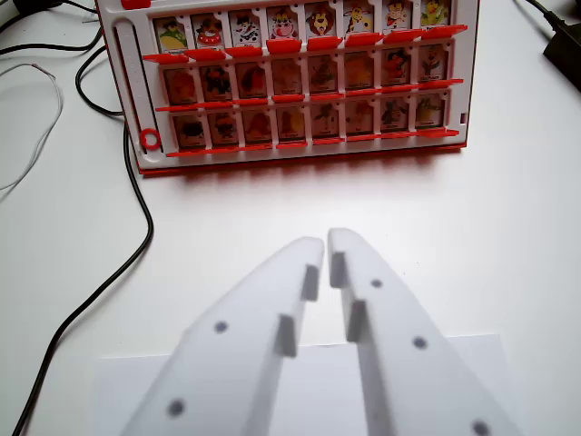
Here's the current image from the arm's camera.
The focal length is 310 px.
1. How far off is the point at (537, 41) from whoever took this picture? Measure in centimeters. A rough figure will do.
~36 centimeters
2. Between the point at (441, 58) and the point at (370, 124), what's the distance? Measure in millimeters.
~79 millimeters
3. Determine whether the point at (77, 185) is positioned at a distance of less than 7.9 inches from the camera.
no
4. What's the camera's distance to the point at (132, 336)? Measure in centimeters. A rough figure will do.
~24 centimeters
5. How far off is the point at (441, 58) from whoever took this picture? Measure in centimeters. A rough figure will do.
~27 centimeters
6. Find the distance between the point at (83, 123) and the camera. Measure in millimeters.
~341 millimeters
